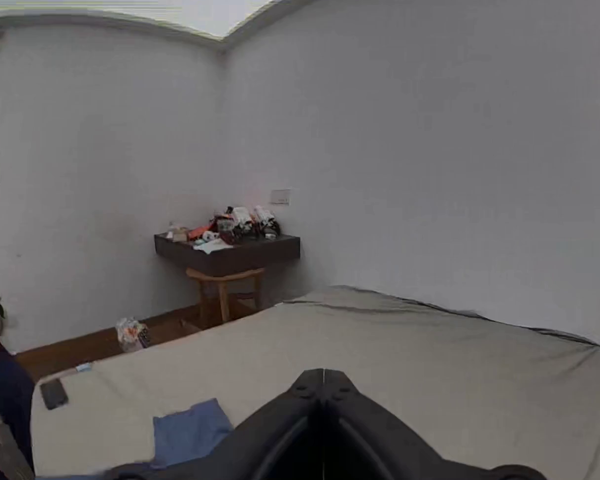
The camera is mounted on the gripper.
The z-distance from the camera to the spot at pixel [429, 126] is 43.4 in.
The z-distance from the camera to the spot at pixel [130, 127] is 67.9 in.
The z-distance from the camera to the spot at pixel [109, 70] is 59.8 in.
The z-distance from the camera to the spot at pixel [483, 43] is 33.6 in.
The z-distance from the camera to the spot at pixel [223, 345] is 34.7 in.
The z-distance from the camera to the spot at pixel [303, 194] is 65.3 in.
